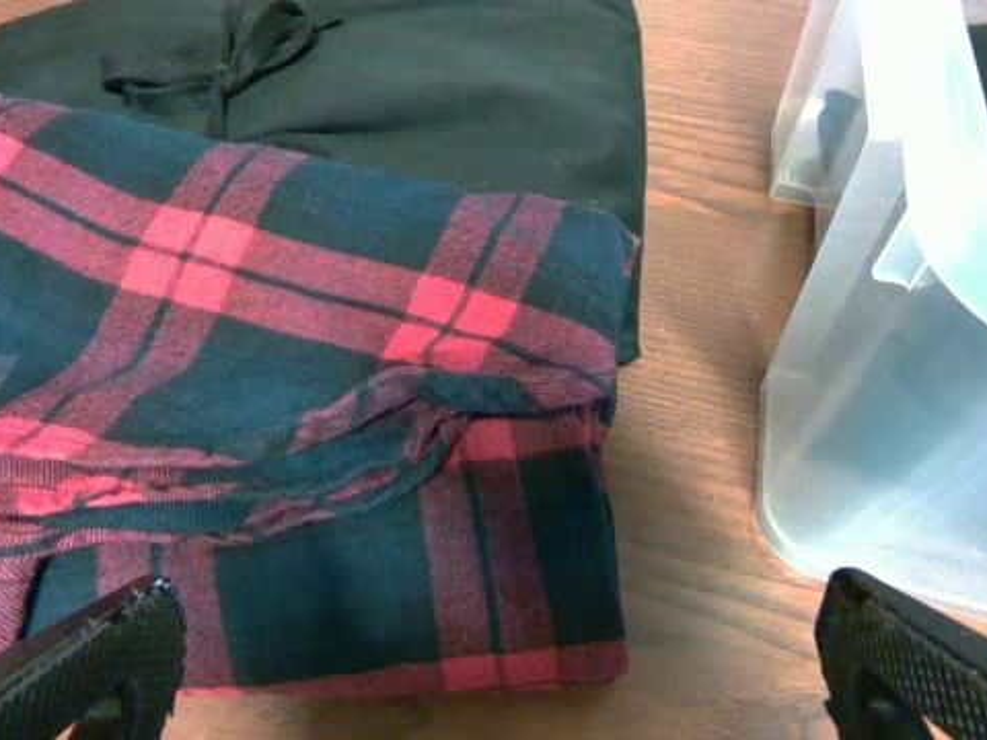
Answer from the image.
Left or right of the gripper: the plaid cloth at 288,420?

For alignment with the plaid cloth at 288,420, the direction of travel is left.

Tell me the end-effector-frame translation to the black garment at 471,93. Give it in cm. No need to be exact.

The end effector reaches the black garment at 471,93 with its fingertips after moving 1 centimeter left, 6 centimeters up and 19 centimeters forward.

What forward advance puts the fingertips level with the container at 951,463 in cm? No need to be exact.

For the fingertips to be even with the container at 951,463, the arm must advance 3 centimeters.

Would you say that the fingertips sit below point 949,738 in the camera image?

No.

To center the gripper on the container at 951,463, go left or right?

Measured against the claw, the container at 951,463 lies right.

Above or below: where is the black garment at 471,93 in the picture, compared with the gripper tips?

In the picture, the black garment at 471,93 is above the gripper tips.

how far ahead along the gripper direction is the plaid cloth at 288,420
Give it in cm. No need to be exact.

For the fingertips to be even with the plaid cloth at 288,420, the arm must advance 8 centimeters.

